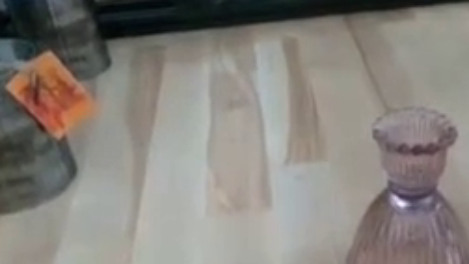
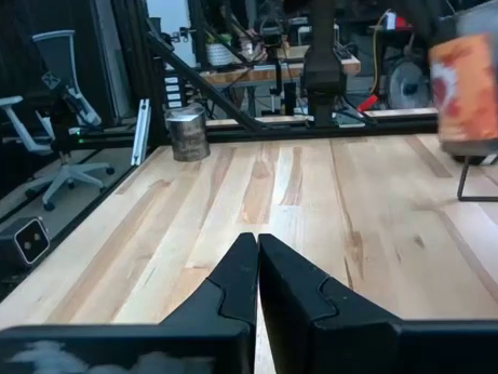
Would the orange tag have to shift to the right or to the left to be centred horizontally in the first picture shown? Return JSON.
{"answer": "right"}

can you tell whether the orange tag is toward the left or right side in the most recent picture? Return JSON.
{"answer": "right"}

